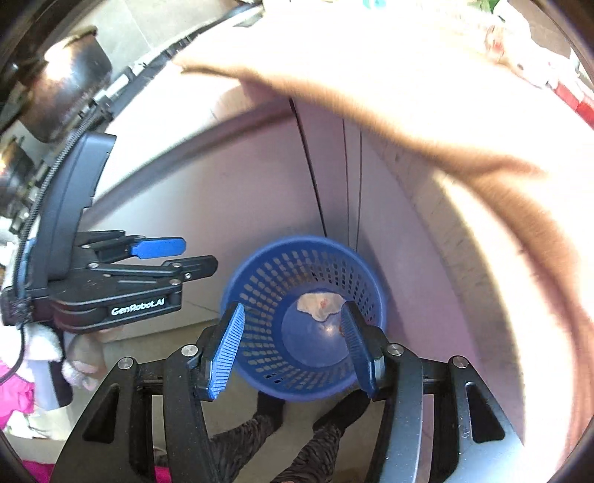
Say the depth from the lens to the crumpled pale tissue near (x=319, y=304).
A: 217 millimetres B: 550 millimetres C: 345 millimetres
B
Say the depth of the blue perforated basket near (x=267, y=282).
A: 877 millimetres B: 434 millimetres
B
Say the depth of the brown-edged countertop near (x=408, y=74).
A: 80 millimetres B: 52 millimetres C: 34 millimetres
A
